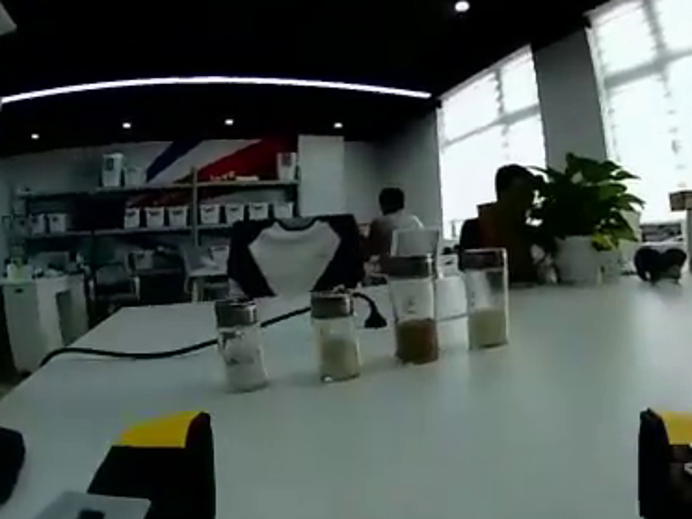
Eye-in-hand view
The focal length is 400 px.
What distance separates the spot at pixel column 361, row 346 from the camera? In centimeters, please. 52.6 cm
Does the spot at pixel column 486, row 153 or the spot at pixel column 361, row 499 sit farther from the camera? The spot at pixel column 486, row 153
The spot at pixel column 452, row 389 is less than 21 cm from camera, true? No
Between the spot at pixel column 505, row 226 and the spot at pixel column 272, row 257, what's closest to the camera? The spot at pixel column 505, row 226
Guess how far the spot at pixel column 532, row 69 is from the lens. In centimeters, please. 289.2 cm
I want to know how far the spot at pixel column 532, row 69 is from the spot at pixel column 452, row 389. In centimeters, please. 348.2 cm
